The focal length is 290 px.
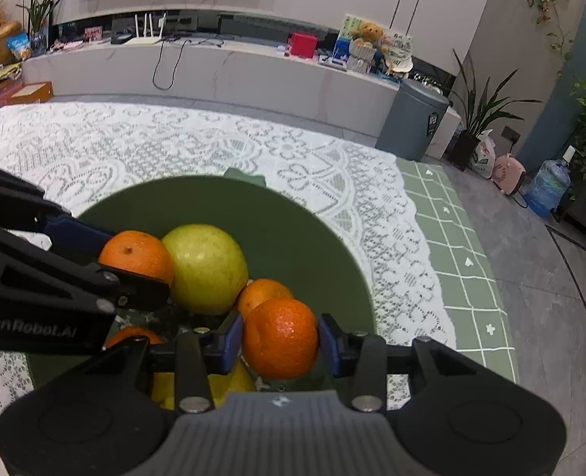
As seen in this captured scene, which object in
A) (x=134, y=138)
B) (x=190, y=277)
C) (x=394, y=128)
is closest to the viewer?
(x=190, y=277)

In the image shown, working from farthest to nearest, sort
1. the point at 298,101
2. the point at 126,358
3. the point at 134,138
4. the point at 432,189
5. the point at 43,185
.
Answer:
the point at 298,101 > the point at 432,189 > the point at 134,138 > the point at 43,185 > the point at 126,358

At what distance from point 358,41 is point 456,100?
2.307 feet

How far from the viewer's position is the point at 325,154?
42.3 cm

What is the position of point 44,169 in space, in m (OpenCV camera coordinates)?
(-0.335, -0.099, 0.285)

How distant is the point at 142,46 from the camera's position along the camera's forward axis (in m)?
1.150

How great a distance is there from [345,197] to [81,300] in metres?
0.324

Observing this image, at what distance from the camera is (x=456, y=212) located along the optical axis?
0.413 m

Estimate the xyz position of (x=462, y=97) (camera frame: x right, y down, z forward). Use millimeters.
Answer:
(1037, -864, 1425)

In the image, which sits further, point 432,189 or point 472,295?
point 432,189

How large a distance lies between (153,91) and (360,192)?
4.870ft

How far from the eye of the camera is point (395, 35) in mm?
1260

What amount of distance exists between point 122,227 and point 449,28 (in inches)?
73.41

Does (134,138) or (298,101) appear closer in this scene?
(134,138)

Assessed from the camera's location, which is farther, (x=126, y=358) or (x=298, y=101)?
(x=298, y=101)

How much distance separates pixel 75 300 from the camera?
0.067 meters

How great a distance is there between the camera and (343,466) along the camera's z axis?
0.118ft

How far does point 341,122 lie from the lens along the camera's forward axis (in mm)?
1461

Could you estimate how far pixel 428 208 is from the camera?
0.393 meters

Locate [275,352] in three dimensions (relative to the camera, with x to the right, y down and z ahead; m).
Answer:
(-0.008, 0.051, 0.125)

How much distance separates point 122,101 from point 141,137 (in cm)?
130.8

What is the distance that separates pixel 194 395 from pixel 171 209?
0.557ft

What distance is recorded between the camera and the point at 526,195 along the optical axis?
1.611m
